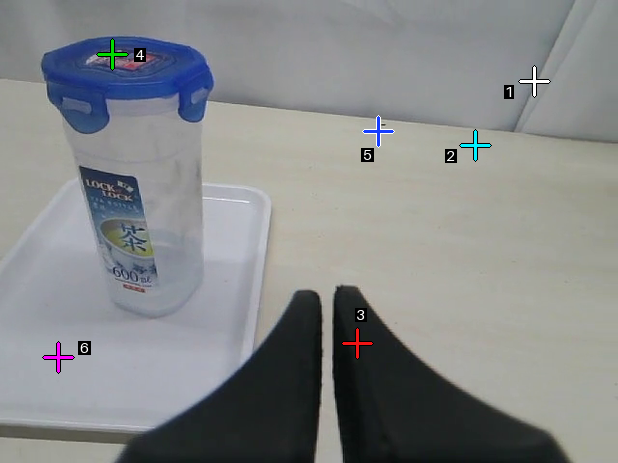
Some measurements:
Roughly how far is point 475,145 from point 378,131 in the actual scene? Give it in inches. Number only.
5.2

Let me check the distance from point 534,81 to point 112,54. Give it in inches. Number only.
22.3

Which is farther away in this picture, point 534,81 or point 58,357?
point 534,81

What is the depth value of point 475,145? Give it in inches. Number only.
25.4

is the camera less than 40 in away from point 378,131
yes

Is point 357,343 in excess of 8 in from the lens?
no

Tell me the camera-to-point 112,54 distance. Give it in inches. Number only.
9.6

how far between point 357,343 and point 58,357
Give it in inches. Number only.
11.4

